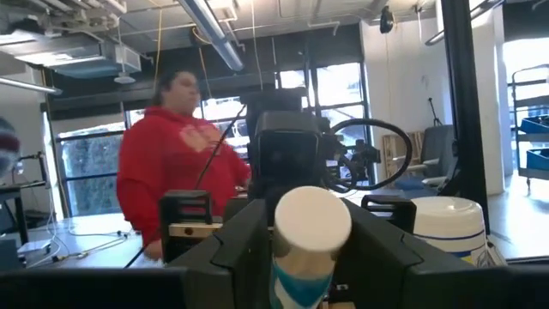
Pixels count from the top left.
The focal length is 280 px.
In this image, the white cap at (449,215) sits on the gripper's right.
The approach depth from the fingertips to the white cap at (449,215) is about 22.3 centimetres.
